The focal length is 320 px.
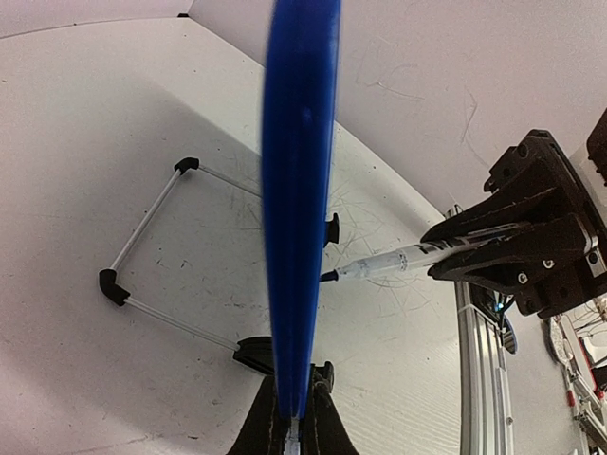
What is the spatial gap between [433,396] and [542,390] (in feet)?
1.193

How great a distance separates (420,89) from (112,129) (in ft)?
1.757

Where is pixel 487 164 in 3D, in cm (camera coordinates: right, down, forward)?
(40.0, -11.9, 58.3)

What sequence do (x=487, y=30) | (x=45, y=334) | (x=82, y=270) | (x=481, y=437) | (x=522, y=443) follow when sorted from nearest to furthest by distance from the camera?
(x=45, y=334) → (x=82, y=270) → (x=481, y=437) → (x=522, y=443) → (x=487, y=30)

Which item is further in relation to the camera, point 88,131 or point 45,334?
point 88,131

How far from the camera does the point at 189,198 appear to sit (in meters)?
0.271

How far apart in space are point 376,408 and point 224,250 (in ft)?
0.603

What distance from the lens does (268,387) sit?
0.268ft

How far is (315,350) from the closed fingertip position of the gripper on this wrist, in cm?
15.8

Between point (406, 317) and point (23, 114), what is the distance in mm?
444

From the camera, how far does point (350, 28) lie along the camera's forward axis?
542mm

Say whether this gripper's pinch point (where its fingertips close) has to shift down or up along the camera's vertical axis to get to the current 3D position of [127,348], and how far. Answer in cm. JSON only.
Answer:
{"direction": "down", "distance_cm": 2.4}

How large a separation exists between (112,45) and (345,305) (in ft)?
1.472

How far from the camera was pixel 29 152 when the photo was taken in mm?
198

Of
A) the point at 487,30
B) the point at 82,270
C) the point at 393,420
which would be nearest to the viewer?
the point at 82,270

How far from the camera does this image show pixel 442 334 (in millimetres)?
356

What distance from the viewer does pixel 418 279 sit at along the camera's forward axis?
405 mm

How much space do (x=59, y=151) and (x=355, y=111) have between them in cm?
54.1

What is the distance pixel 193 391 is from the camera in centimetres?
17.1

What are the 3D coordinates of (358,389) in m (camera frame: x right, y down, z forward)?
(0.052, 0.138, 0.238)

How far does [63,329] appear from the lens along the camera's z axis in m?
0.147

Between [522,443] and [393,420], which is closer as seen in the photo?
[393,420]

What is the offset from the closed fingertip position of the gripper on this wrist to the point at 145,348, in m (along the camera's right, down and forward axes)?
(-0.092, 0.025, 0.078)

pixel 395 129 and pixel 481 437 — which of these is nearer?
pixel 481 437

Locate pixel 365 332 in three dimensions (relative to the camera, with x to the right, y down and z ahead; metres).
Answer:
(0.066, 0.104, 0.286)

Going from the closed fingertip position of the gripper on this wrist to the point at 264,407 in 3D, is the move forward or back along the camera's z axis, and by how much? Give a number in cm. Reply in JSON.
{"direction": "back", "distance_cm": 2.1}

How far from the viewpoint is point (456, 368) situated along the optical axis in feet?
1.076
